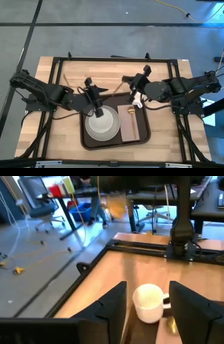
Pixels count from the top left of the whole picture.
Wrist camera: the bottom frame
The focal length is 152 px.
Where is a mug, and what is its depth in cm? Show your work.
Location: (148, 303)
Endpoints: (148, 283), (148, 323)
Size in the image = 323 − 283 = 40 px
True size ≈ 11.6 cm
Distance = focal length × true size / size in the image = 152 × 11.6 / 40 = 44.1 cm
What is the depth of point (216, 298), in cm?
48.7
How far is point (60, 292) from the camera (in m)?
1.80
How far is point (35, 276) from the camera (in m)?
2.12
